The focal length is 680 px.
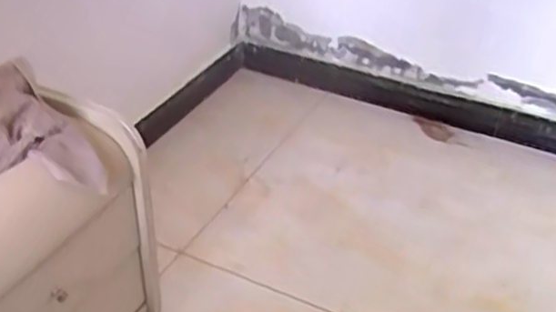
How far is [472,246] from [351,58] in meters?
0.731

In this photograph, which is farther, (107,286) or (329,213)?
(329,213)

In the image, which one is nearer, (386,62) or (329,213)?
(329,213)

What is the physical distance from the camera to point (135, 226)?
1.086 meters

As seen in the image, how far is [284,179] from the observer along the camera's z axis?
5.458ft

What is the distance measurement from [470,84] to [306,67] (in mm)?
571

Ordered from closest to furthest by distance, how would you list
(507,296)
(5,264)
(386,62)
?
(5,264)
(507,296)
(386,62)

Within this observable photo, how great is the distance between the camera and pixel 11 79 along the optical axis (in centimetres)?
95.1

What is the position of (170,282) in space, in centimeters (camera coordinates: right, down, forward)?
(-21.7, 25.6, 136.3)

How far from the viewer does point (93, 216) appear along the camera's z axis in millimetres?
960

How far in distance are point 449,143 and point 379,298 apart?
600mm

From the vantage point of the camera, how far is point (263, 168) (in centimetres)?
168.4

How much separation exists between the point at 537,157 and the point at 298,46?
0.798 m

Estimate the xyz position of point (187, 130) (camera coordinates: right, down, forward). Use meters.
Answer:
(-0.235, -0.066, 1.769)

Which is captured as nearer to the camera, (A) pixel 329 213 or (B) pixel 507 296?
(B) pixel 507 296

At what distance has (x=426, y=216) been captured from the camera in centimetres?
166.5

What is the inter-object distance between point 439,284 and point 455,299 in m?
0.047

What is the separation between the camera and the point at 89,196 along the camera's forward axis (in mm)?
958

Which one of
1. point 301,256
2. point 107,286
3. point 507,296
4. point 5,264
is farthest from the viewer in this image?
point 301,256

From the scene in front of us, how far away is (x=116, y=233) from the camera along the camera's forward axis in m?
1.026

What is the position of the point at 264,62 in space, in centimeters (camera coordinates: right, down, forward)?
(-4.7, -32.1, 233.1)

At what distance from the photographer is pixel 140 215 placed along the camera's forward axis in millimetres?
1094

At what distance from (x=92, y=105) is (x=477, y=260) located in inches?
36.30
